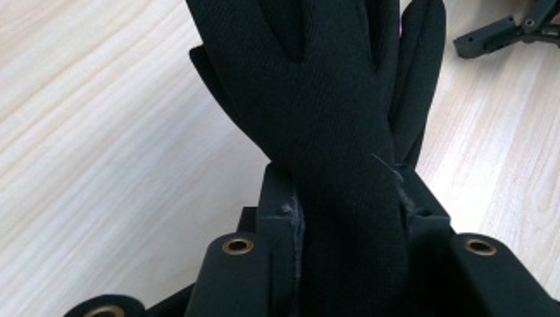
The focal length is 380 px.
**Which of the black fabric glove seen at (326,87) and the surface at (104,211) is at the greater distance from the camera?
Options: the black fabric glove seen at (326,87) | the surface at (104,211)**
the surface at (104,211)

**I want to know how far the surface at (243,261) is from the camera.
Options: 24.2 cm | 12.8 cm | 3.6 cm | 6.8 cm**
6.8 cm

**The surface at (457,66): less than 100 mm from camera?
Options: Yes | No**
No

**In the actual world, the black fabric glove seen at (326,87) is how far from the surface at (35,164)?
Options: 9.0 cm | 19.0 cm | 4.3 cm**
19.0 cm

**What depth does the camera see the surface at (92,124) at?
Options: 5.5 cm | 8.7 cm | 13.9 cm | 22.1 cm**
22.1 cm

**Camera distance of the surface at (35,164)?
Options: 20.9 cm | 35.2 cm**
20.9 cm

